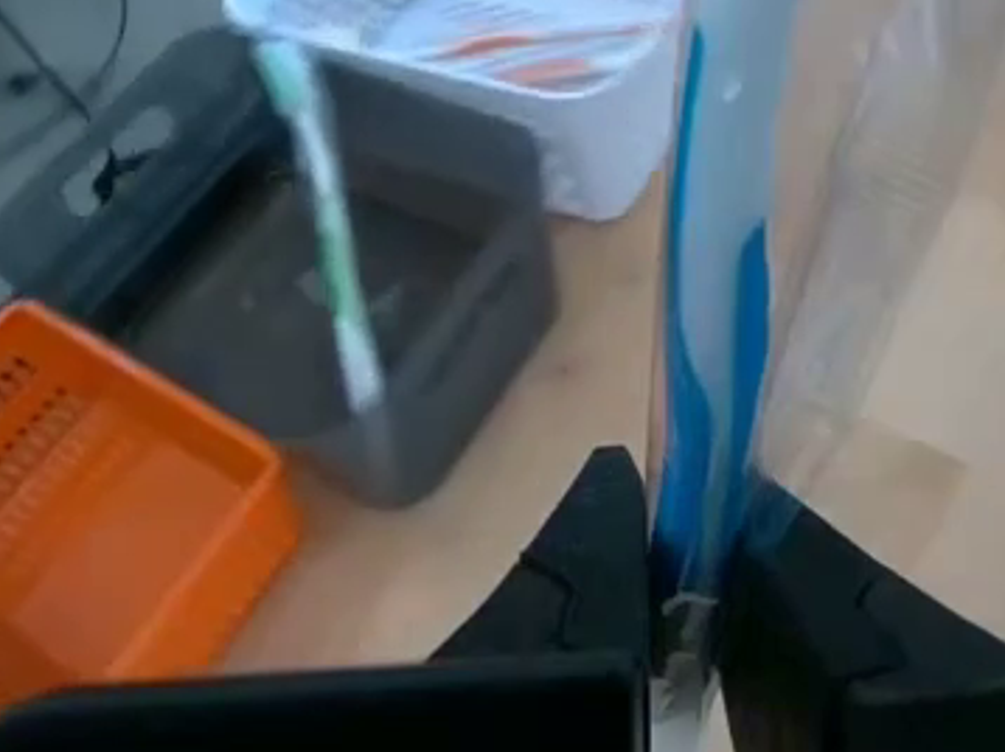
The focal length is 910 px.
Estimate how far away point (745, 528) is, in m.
0.083
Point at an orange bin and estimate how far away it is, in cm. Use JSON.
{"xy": [51, 531], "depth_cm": 36.2}
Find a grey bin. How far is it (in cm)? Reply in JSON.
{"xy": [175, 270], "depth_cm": 42.1}
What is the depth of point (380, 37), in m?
0.478
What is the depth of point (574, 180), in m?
0.370
